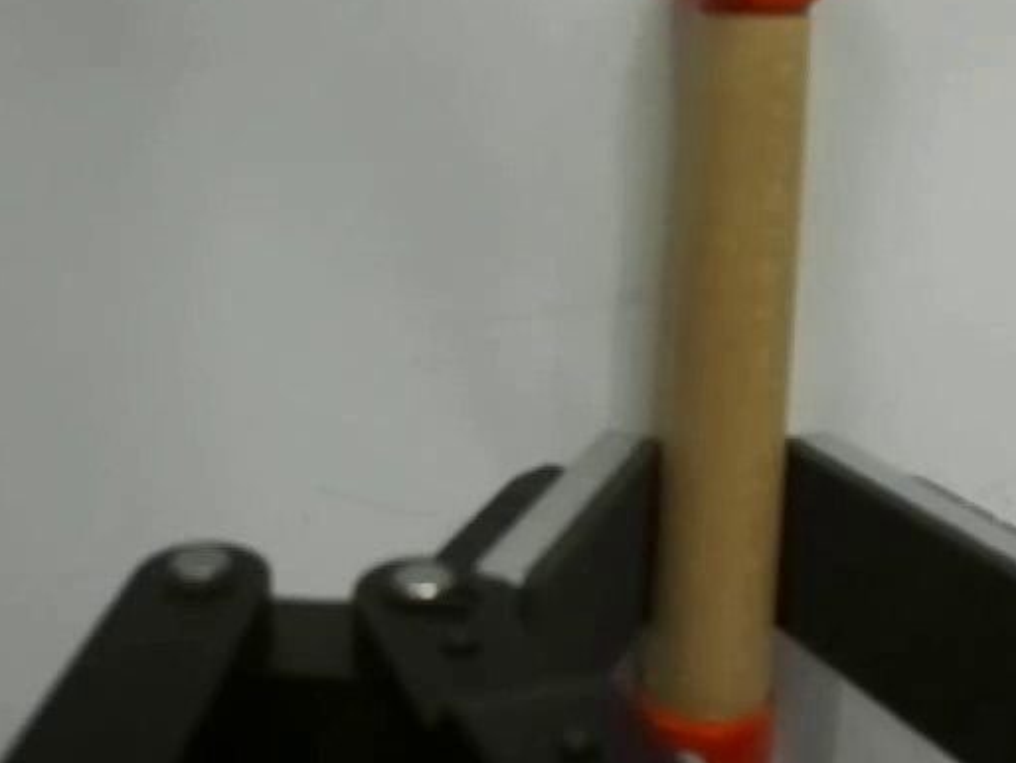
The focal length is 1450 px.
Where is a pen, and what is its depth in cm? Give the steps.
Pixel: (738, 299)
Edge pixels: (659, 344), (791, 355)
Apparent size = sqrt((791 - 659)^2 + (355 - 344)^2) = 132 px
Physical size ≈ 1.3 cm
Depth = focal length * physical size / apparent size = 1450 * 1.3 / 132 = 14.3 cm
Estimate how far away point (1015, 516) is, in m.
0.17
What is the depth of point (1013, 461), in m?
0.16
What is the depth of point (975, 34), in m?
0.15
